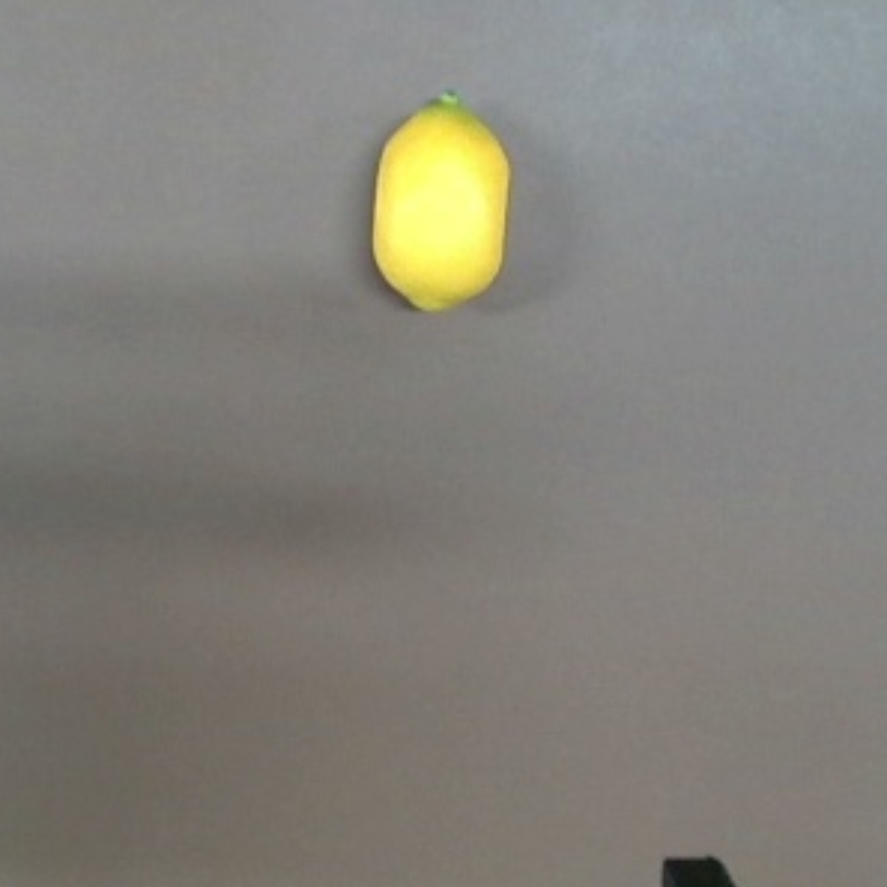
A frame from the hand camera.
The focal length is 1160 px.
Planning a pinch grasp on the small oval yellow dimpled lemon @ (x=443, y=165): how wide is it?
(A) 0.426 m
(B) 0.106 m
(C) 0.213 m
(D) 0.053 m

(D) 0.053 m

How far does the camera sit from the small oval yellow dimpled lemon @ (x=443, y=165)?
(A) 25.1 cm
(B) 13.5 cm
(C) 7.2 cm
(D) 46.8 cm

(D) 46.8 cm

